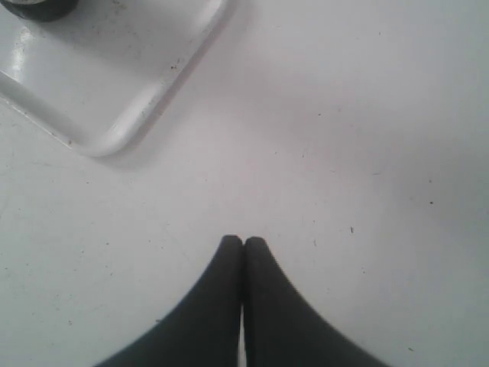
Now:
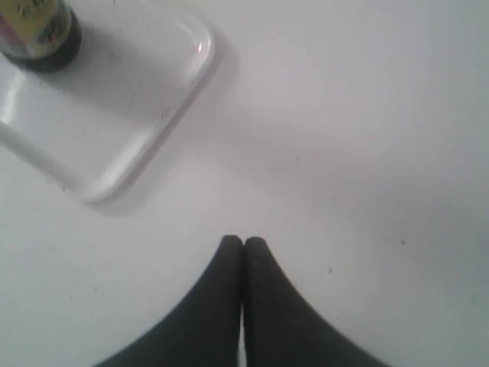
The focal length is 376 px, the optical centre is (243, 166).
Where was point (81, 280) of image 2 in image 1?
[90, 238]
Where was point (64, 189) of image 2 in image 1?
[70, 143]
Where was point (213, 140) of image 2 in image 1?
[226, 94]
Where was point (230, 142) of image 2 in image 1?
[244, 97]
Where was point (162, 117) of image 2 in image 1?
[172, 68]
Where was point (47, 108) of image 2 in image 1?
[50, 56]
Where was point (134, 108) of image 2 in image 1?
[142, 58]
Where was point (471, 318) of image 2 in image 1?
out of view
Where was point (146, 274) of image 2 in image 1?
[156, 233]
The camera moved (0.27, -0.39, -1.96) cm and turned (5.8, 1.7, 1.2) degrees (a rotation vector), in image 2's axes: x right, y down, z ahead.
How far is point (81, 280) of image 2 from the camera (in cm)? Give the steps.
In image 1: (90, 238)
Lens distortion: small
With the camera's turn undone = (90, 238) rotated by (-5.8, -1.7, -1.2) degrees = (75, 283)
Parallax in x = 75 − 81 = -6 px, too small to triangulate
Estimated depth ≈ 31.4 cm
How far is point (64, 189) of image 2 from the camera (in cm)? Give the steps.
In image 1: (70, 143)
Lens distortion: small
With the camera's turn undone = (70, 143) rotated by (-5.8, -1.7, -1.2) degrees = (56, 185)
Parallax in x = 56 − 64 = -8 px, too small to triangulate
Estimated depth ≈ 32.4 cm
